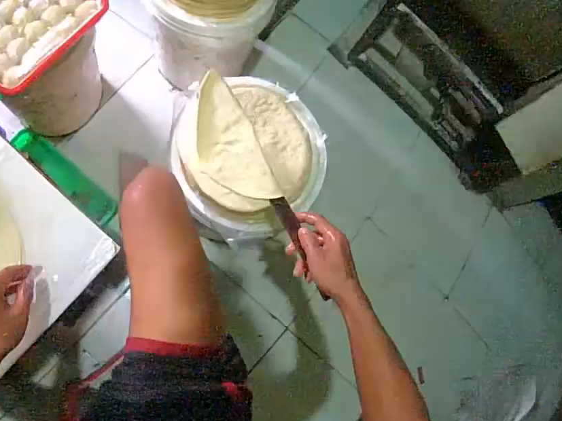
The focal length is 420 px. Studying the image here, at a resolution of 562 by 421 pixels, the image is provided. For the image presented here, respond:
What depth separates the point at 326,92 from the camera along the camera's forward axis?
47.59 inches

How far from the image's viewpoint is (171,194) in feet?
1.85

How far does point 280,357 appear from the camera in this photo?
1.07 metres

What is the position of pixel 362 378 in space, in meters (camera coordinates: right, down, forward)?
(0.113, 0.202, 0.483)

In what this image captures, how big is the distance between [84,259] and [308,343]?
0.73m

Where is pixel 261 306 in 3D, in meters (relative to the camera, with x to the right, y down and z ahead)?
(-0.042, 0.248, 1.074)

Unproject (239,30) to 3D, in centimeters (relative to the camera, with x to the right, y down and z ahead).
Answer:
(-7.1, -38.1, 83.4)

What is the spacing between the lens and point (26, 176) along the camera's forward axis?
0.52 meters

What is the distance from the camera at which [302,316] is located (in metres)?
1.11

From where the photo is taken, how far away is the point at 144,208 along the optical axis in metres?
0.55

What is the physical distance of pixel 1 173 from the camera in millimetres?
508

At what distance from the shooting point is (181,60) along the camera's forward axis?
963mm

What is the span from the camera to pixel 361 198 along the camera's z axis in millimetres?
1154

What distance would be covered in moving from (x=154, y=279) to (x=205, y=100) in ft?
0.95

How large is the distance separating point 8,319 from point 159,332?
7.86 inches
